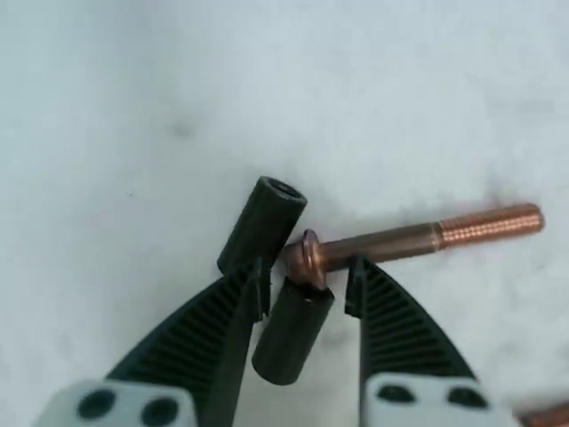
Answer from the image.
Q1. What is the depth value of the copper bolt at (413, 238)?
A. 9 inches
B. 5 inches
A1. B

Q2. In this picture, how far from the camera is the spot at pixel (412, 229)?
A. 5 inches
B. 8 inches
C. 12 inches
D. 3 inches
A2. A

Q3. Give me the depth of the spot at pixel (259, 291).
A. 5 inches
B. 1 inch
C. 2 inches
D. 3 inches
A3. A

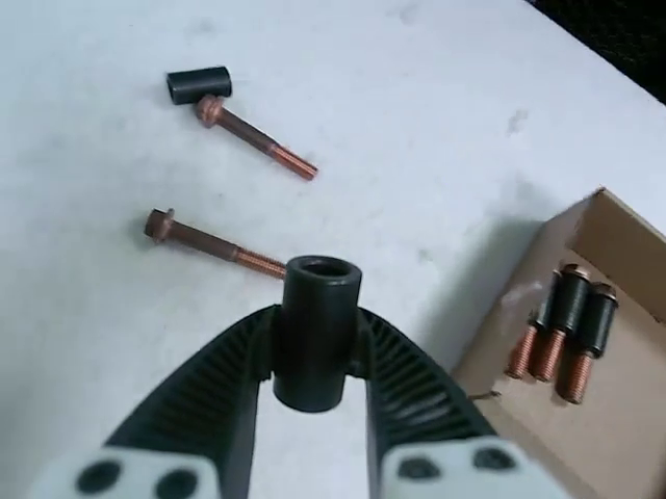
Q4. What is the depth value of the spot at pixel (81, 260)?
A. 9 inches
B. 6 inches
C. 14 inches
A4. A

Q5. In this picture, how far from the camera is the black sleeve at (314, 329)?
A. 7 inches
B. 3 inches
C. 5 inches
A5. C

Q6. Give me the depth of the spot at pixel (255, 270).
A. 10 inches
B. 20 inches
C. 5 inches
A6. A

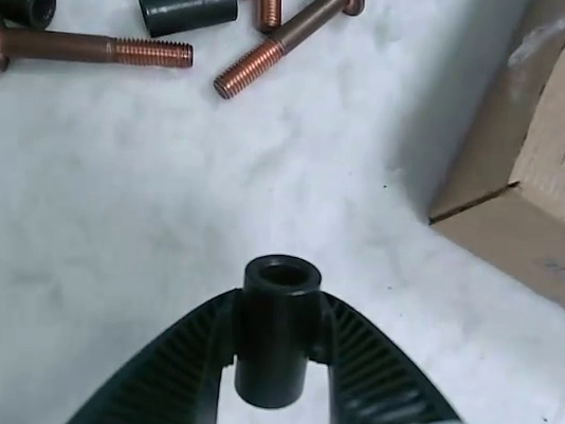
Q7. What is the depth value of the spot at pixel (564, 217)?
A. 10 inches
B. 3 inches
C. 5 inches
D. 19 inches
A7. C

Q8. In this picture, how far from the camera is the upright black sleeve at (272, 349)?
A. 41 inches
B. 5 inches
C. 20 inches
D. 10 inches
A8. B

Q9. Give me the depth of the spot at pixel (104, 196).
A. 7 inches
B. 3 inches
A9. A

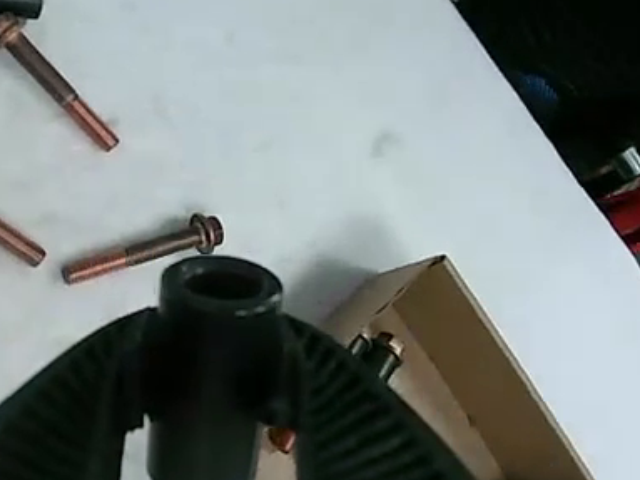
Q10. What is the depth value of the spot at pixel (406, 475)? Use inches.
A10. 4 inches

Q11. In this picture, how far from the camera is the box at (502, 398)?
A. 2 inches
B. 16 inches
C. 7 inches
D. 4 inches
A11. B

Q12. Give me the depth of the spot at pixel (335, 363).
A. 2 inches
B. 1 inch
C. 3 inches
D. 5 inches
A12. D

